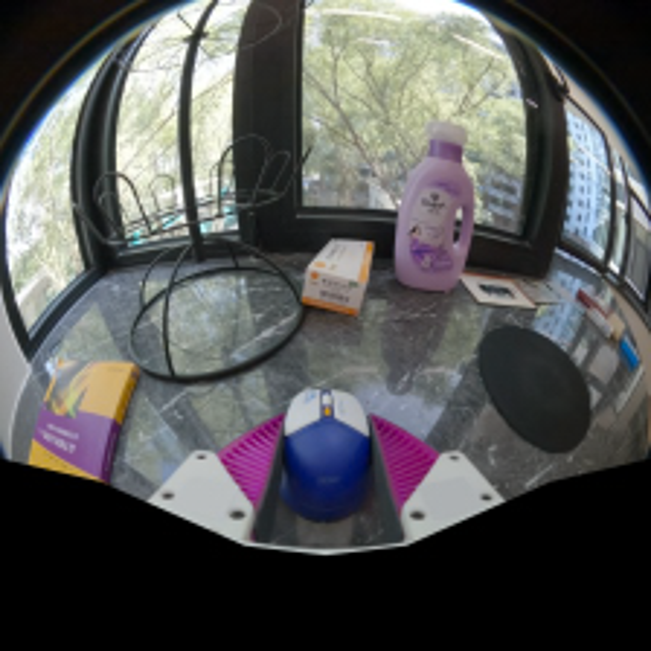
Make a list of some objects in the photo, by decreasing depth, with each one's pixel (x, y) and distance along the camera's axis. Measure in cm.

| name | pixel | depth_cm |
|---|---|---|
| white and orange box | [338, 277] | 29.8 |
| purple detergent bottle | [437, 187] | 28.7 |

